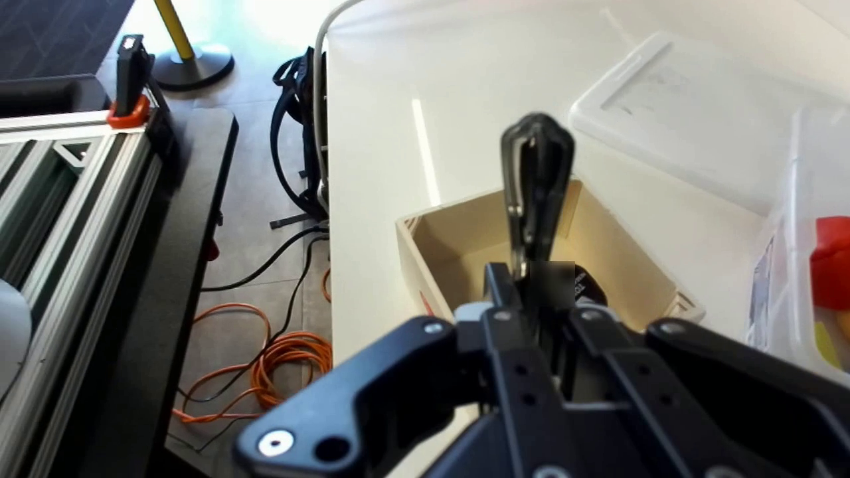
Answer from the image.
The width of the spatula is 18 mm.
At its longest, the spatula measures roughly 45 mm.
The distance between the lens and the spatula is 143 mm.
